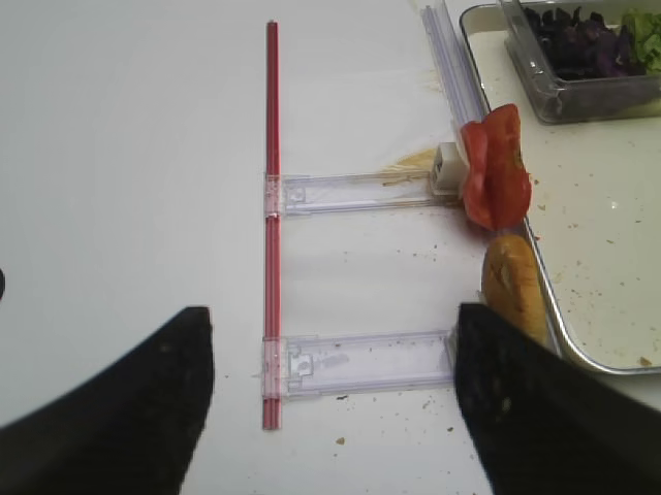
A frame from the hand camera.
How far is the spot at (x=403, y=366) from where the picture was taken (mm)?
Looks like 312 mm.
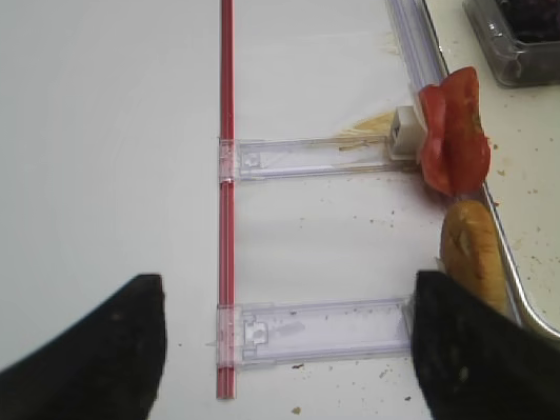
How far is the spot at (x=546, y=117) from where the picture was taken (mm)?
Looks like 392 mm.
